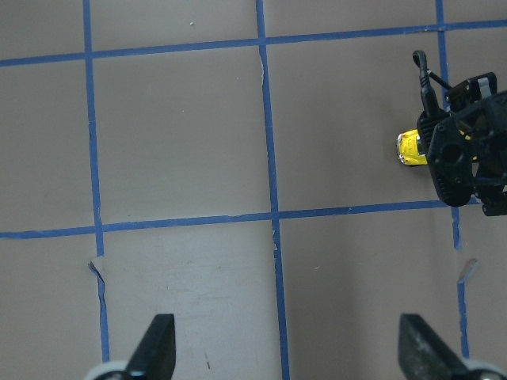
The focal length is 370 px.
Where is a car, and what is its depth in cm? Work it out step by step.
Position in the image: (410, 153)
Edges: (406, 131), (413, 165)
Size in pixels = sqrt((413 - 406)^2 + (165 - 131)^2) = 35 px
Physical size: about 4.6 cm
Distance = focal length * physical size / size in pixels = 370 * 4.6 / 35 = 48.6 cm
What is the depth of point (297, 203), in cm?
49.9
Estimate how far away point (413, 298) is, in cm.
49.4
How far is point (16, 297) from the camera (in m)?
0.504
